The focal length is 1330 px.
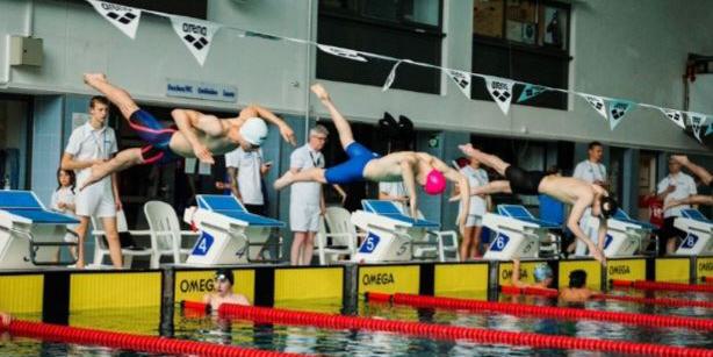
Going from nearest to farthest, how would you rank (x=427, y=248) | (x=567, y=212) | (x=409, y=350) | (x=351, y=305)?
(x=409, y=350) < (x=351, y=305) < (x=427, y=248) < (x=567, y=212)

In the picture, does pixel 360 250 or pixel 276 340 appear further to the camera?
pixel 360 250

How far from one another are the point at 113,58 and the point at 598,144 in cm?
687

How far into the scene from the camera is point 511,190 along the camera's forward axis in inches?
545

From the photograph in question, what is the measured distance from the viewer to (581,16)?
22.9 m

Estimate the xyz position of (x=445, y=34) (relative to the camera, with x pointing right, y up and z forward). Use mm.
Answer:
(1345, 2180, 20156)

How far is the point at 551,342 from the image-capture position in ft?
33.7

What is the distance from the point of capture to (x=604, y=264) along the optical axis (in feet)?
43.5

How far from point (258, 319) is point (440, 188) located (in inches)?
78.4

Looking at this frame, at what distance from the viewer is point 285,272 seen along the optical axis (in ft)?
44.1

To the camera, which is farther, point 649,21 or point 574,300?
point 649,21

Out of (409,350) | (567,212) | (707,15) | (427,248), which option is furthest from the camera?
(707,15)

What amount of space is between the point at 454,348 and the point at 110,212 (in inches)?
154

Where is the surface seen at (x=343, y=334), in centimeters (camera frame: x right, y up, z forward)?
(-11, -126, 1079)

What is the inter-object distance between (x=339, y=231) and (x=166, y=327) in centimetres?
609

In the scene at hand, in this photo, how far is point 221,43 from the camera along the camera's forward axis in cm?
1653

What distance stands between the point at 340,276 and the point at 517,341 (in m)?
3.85

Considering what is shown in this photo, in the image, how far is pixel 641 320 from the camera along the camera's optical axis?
12.6 m

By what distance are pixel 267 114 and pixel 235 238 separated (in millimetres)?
3149

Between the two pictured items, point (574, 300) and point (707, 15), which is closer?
point (574, 300)

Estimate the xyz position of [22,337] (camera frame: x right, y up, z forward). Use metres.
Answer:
(-2.46, -1.17, 9.82)

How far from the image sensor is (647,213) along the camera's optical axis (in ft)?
81.1

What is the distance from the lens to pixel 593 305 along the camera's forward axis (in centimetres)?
1435
